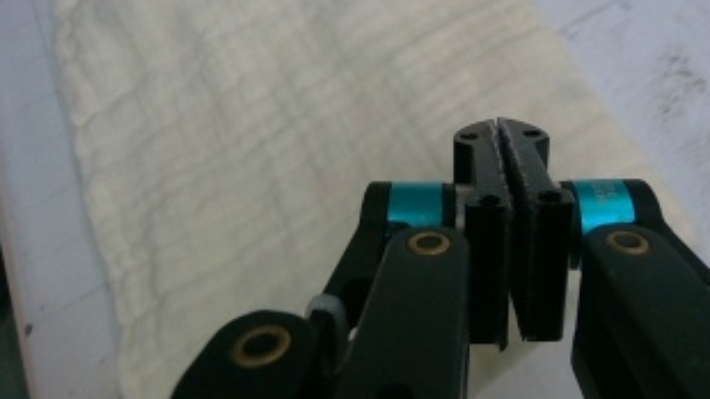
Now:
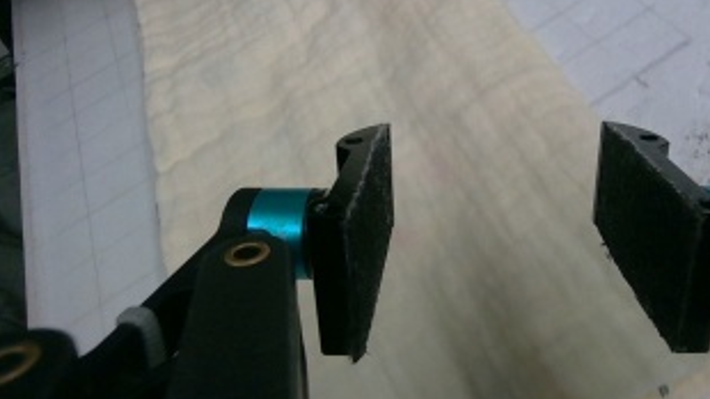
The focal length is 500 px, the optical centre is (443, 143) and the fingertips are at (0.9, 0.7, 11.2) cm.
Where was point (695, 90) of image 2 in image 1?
[670, 16]
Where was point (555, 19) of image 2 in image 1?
out of view
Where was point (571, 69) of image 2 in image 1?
out of view
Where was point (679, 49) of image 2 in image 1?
out of view
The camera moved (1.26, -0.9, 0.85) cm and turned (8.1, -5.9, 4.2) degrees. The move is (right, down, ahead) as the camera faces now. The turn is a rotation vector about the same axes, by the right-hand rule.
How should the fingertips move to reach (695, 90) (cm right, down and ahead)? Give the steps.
Match in image 1: (670, 16)
Lens distortion: small
Corrected for the turn = (670, 16) rotated by (-8.1, 5.9, -4.2) degrees = (720, 66)
Shift in x = 720 - 695 = 25 px
Pixels from centre = 720 - 443 = 277 px
Depth = (focal length * move right - pixels from centre * move ahead) / shift = (500 * 1.26 - 277 * 0.85) / 25 = (630 - 235.45) / 25 = 394.55 / 25 = 15.8 cm
Right of the camera = (x - centre x) * depth / focal length = (695 - 443) * 15.8 / 500 = 8.0 cm
Down from the camera = (y - centre y) * depth / focal length = (90 - 143) * 15.8 / 500 = -1.7 cm
From the fingertips = (right, down, depth) - fingertips = (8.0, -1.7, 15.8) - (0.9, 0.7, 11.2) = (7.1, -2.4, 4.6) cm
Is that point where the fingertips would close? no
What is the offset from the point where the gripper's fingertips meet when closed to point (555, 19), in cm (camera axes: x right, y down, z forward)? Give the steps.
Match in image 1: out of view, so can't triangulate
Estimated depth ≈ 18.3 cm
Right of the camera = (x - centre x) * depth / focal length = (555 - 443) * 18.3 / 500 = 4.1 cm
Down from the camera = (y - centre y) * depth / focal length = (19 - 143) * 18.3 / 500 = -4.5 cm
From the fingertips = (right, down, depth) - fingertips = (4.1, -4.5, 18.3) - (0.9, 0.7, 11.2) = (3.2, -5.2, 7.1) cm
Is that point where the fingertips would close? no
